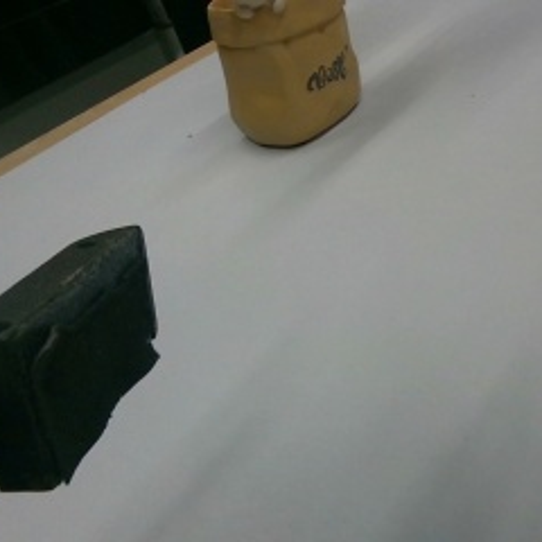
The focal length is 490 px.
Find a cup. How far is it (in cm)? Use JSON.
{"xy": [287, 68], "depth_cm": 26.3}
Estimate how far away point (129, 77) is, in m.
1.664
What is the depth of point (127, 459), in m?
0.163
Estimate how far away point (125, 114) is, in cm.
40.6
